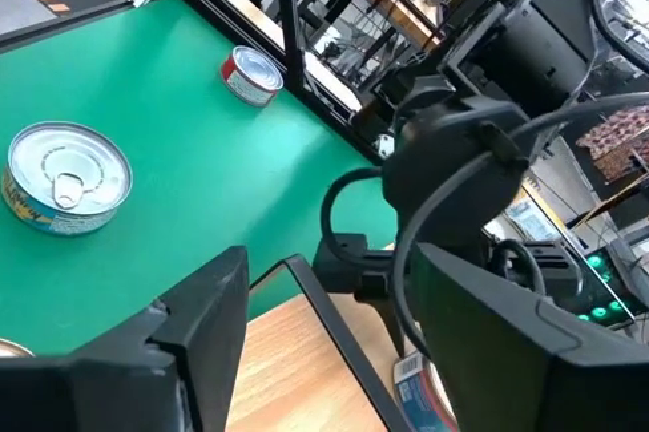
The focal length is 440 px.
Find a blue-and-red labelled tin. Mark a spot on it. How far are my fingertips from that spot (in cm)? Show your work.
Where the fingertips would meet: pixel (325, 268), depth ≈ 10.9 cm
Blue-and-red labelled tin: pixel (250, 73), depth ≈ 57.3 cm
Ahead = object depth - fingertip depth = 57.3 - 10.9 = 46.4 cm
Right of the fingertips ≈ -5.4 cm
Down from the fingertips ≈ -17.7 cm
Total distance = √(ahead² + right² + down²) = √(46.4² + (-5.4)² + (-17.7)²) = 50.0 cm
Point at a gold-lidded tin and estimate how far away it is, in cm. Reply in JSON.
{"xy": [67, 180], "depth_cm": 31.8}
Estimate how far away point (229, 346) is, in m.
0.09
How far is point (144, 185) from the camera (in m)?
0.39
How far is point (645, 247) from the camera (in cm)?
309.0
